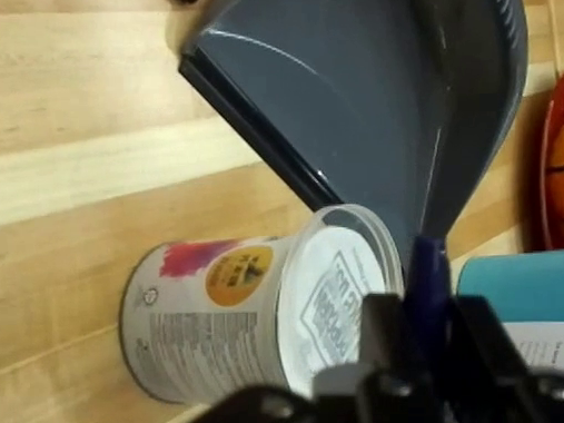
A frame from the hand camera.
**Could you work out the distance between the pen @ x=429, y=278 and point x=161, y=370?**
203 mm

**What's the spatial distance between point x=220, y=265 and point x=88, y=92?**
94 mm

**So which is further, point x=548, y=362 or the pen @ x=429, y=278?**
point x=548, y=362

**distance camera point x=161, y=370**
339 mm

**Tell me how far it is between point x=91, y=216 and point x=290, y=274.**
96 mm

**From where this photo was taken, how far away is point x=140, y=267?**
360 mm

